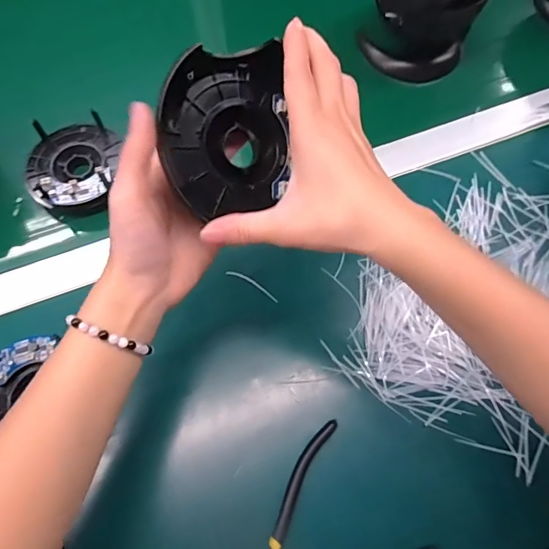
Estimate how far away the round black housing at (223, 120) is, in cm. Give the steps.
Edges: (202, 46), (202, 222)
Real span ≈ 11.3 cm
Span in the image = 222 - 46 = 176 px
Focal length ≈ 420 px
Depth = focal length × real span / span in the image = 420 × 11.3 / 176 = 27.0 cm
